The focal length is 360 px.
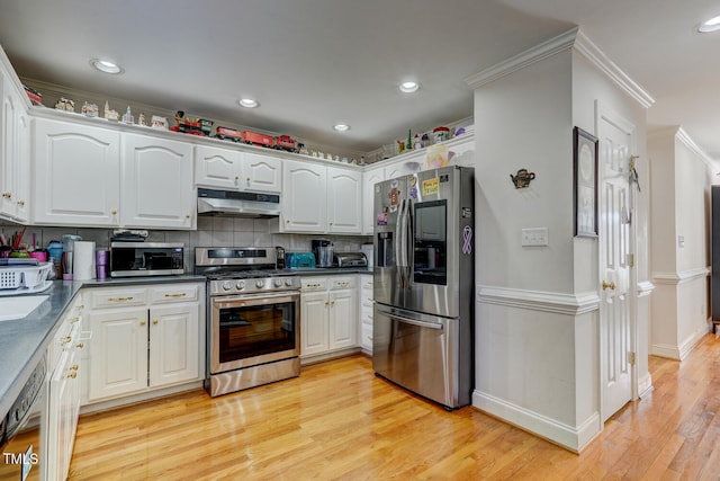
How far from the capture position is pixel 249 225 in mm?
3785

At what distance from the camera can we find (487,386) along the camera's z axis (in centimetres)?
255

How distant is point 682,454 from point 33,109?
470 centimetres

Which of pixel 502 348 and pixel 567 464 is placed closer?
pixel 567 464

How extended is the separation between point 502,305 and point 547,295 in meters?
0.33

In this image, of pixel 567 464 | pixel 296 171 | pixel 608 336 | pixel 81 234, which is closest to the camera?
pixel 567 464

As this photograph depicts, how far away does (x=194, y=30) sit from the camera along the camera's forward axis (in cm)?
209

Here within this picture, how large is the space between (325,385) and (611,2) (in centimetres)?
316

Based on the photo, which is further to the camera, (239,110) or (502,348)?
(239,110)

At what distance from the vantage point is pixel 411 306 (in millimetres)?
2877

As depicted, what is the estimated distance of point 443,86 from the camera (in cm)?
281

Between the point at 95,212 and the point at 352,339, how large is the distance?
2568mm

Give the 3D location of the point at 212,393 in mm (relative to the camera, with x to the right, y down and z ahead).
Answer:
(-1168, 1208, 2809)

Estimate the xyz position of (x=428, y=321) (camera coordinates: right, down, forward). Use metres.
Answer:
(0.52, 0.62, 2.72)

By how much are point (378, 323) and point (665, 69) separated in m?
2.88

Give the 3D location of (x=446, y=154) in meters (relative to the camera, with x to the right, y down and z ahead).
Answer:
(0.74, -0.73, 3.04)

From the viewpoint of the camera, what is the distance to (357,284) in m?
3.83

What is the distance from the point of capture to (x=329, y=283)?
11.9 feet

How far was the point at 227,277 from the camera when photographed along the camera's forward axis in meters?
2.93

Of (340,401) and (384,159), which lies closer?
(340,401)

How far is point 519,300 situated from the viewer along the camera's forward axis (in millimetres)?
2340

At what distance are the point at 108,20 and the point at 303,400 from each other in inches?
109

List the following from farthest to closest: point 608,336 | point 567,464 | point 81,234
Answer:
point 81,234
point 608,336
point 567,464
